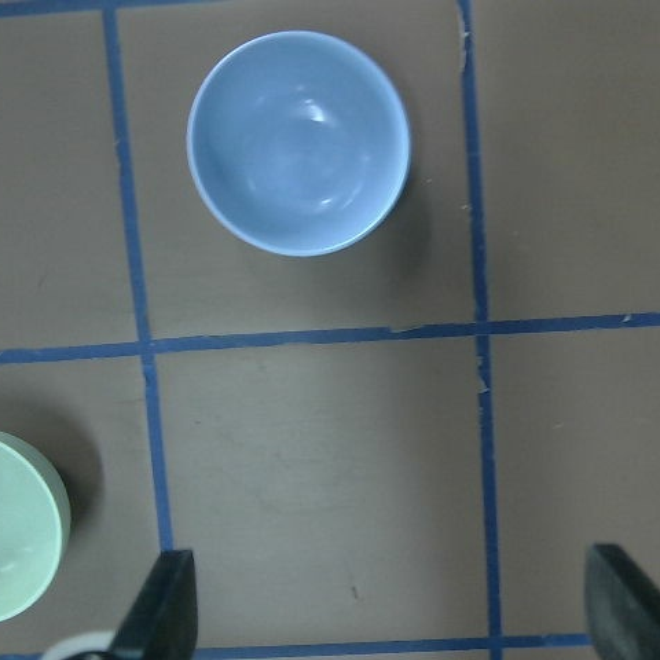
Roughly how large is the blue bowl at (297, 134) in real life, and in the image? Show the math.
True size ≈ 13.2 cm
Edges: (298, 32), (298, 255)
Apparent size = 255 - 32 = 223 px
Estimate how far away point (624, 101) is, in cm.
43.4
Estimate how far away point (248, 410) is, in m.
0.464
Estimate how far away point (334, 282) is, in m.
0.452
